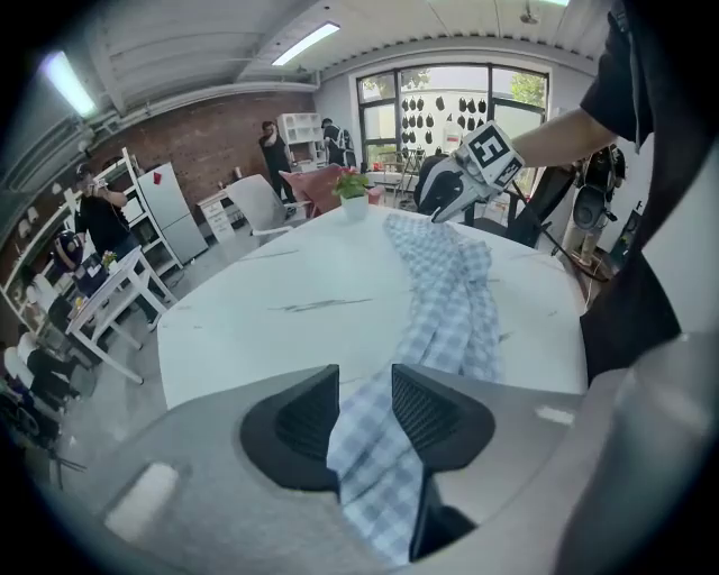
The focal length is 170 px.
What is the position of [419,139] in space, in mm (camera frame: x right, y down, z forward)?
(1098, -2763, 2645)

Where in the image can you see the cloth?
[376,449]

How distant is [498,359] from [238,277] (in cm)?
47.5

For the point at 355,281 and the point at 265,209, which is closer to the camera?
the point at 355,281

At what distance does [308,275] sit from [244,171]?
386.5 cm

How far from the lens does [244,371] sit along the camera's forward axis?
0.174 metres

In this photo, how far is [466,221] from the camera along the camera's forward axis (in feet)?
2.785

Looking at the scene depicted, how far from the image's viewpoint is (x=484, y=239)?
36.8 cm

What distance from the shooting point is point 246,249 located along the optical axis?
2.056m

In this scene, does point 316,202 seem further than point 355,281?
Yes

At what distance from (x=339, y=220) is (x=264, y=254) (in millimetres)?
233

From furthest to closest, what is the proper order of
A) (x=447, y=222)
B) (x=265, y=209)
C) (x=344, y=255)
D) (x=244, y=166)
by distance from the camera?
(x=244, y=166), (x=265, y=209), (x=447, y=222), (x=344, y=255)

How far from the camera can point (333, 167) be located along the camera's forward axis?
0.914 metres

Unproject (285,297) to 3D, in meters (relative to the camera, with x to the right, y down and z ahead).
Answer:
(-0.129, 0.026, 0.269)

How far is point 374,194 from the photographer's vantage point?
1335 millimetres

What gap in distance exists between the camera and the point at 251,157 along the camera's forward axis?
2.560 m

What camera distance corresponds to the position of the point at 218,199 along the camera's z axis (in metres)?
2.114

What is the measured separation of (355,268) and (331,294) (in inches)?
2.80
